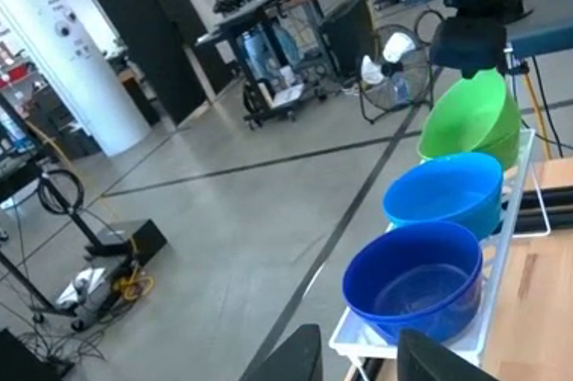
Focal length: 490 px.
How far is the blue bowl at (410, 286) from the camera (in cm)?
41.2
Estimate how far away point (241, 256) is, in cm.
289.1
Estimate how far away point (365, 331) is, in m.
0.43
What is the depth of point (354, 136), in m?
3.56
